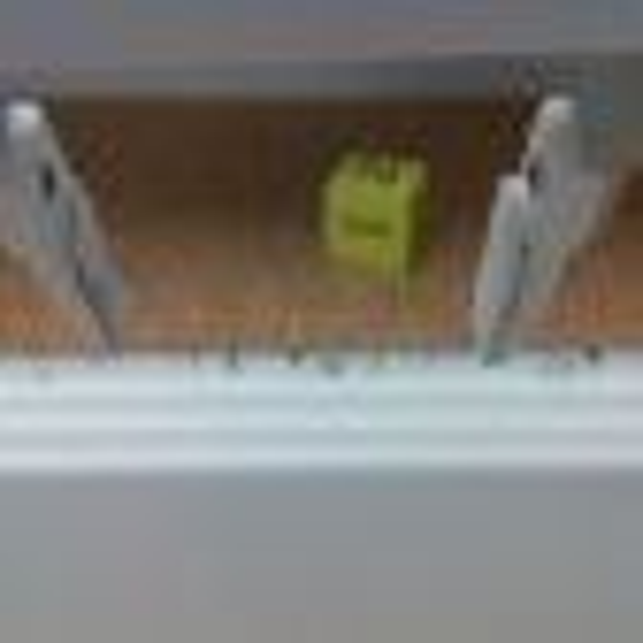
Question: How far off is the yellow block at (371, 210) from whoever took this picture, in cm? Just the number.
Answer: 32.4

Question: How far off is the spot at pixel (478, 264) from whoever took this picture, in cm? Just the number.
Answer: 33.7

Question: How far off is the spot at pixel (95, 371) from whoever took this picture, in cm? Just the number.
Answer: 28.1

Question: How far off is the spot at pixel (164, 233) from whoever took this picture, in cm? Just the number.
Answer: 35.4

Question: How far off is the spot at pixel (608, 509) from whoever took this picture, in cm? Just the number.
Answer: 25.8

Question: How far off is the spot at pixel (271, 202) from whoever took this picture, in cm? Just the number.
Answer: 38.2

Question: Estimate depth: the spot at pixel (463, 570). Measure in cm. Just the number.
Answer: 27.1

Question: If I'm looking through this camera, how far away is the spot at pixel (294, 233), in cm? Just the number.
Answer: 35.4

